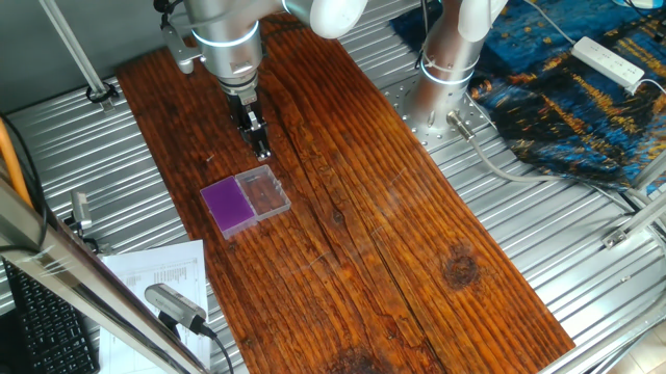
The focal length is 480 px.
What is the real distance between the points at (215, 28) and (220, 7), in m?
0.037
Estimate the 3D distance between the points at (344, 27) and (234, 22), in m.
0.156
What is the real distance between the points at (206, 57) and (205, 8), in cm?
10.4
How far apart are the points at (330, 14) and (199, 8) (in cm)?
17.8
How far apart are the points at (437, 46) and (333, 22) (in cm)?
45.2
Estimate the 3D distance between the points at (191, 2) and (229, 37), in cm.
7.1
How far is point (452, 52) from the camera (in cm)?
102.6
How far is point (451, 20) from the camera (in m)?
0.968
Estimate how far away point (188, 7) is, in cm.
66.0
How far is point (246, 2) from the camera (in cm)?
66.1
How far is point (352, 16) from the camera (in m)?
0.673
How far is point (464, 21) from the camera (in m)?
0.939
